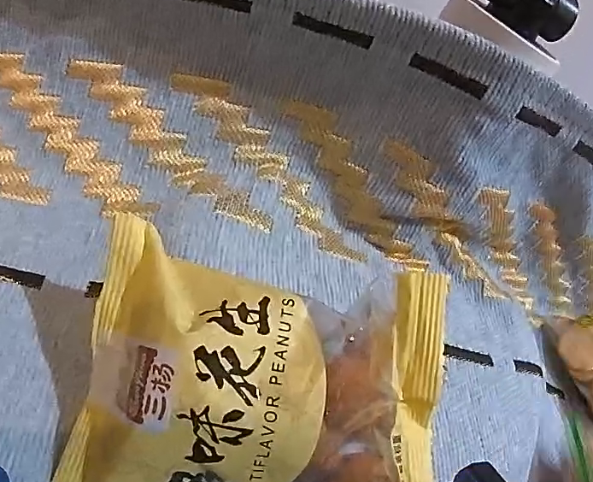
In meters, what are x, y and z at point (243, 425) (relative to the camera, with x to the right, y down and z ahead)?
(-0.010, 0.037, 0.100)

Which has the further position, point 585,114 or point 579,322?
point 579,322

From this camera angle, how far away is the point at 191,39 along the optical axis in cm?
17.0

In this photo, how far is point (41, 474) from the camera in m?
0.104

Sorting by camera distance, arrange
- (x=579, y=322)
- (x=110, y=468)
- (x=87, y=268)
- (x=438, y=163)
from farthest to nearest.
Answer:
(x=579, y=322), (x=438, y=163), (x=87, y=268), (x=110, y=468)

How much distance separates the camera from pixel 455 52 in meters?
0.155

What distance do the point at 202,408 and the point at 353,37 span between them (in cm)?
12.3

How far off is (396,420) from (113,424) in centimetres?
7.0

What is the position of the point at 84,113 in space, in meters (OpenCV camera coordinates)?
(-0.076, -0.049, 0.178)

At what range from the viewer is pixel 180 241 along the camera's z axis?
15.9cm

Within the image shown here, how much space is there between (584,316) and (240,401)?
212 millimetres

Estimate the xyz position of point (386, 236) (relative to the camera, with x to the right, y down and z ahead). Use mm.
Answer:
(34, -2, 199)

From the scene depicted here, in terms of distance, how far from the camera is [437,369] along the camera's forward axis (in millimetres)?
128

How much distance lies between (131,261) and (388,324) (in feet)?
0.212

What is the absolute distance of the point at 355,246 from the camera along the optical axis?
196mm

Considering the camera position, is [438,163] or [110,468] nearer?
[110,468]

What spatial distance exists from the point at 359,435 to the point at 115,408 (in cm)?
5.6

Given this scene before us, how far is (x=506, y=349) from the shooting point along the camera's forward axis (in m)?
0.193

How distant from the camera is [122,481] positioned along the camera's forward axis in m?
0.099

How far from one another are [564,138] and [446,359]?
9.6 centimetres

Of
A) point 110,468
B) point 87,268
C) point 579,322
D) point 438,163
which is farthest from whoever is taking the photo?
point 579,322

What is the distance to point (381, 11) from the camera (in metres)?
0.150

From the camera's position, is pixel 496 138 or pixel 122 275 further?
pixel 496 138
